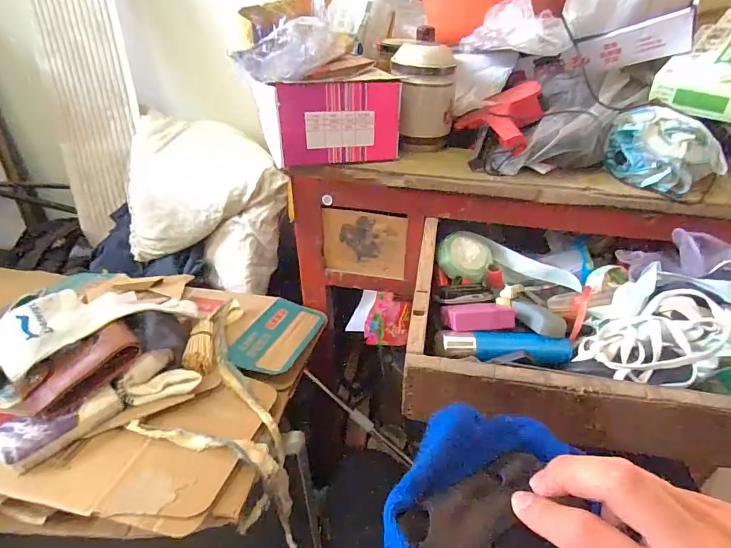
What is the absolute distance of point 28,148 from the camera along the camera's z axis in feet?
4.151

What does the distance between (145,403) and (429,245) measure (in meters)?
0.392

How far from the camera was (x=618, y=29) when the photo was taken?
548 mm

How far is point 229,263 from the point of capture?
0.900m

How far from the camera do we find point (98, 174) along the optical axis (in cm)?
105.2

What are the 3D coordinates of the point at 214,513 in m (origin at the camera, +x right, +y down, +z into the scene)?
(-0.151, 0.243, 0.435)

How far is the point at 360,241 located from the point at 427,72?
0.261 metres

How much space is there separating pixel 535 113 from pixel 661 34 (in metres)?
0.183

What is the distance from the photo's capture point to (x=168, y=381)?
1.678 ft

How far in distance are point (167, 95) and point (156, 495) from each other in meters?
1.001

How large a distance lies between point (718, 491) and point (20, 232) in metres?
1.988

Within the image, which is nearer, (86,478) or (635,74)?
(86,478)

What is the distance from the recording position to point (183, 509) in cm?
42.4

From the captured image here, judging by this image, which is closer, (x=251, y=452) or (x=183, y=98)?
(x=251, y=452)

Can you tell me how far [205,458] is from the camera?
1.527ft

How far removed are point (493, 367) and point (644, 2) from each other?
0.520 meters

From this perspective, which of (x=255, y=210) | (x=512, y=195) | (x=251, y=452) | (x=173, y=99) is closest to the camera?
(x=251, y=452)

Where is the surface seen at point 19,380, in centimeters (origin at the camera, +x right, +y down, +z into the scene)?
(-36.6, 11.3, 47.4)

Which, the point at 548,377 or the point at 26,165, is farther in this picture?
the point at 26,165

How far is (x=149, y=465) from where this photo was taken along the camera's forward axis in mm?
448

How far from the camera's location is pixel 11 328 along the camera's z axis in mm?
484

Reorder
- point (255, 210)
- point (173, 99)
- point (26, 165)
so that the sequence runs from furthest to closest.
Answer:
point (26, 165) → point (173, 99) → point (255, 210)

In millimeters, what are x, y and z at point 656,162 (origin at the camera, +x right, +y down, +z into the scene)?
(363, -138, 492)
